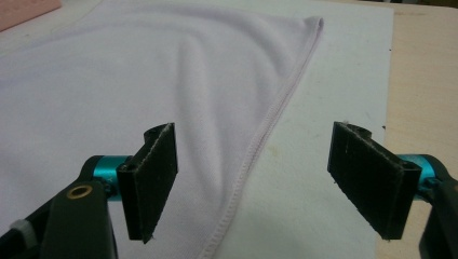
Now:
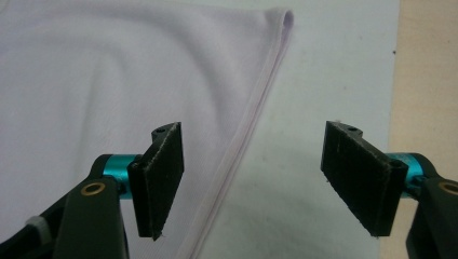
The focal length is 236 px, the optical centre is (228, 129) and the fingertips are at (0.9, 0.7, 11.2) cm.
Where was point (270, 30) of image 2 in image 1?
[308, 29]
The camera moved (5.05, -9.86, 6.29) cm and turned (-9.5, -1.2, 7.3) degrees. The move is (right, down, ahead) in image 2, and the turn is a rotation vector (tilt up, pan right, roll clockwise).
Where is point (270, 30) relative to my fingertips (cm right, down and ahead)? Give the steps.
Same point in image 1: (308, 29)
Lens distortion: small
Without the rotation = (308, 29) rotated by (9.5, 1.2, -7.3) degrees = (304, -33)
Disparity in y = -33 - 30 = -63 px
Pixels from centre = -33 - 129 = -162 px
Depth = (focal length * move down - pixels from centre * move ahead) / disparity = (236 * (-9.86) - (-162) * 6.29) / (-63) = (-2326.96 - (-1018.98)) / (-63) = -1307.98 / (-63) = 20.8 cm
Right of the camera = (x - centre x) * depth / focal length = (270 - 228) * 20.8 / 236 = 3.7 cm
Down from the camera = (y - centre y) * depth / focal length = (30 - 129) * 20.8 / 236 = -8.7 cm
From the fingertips = (right, down, depth) - fingertips = (3.7, -8.7, 20.8) - (0.9, 0.7, 11.2) = (2.8, -9.4, 9.6) cm
Would closing now pinch that exact spot? no
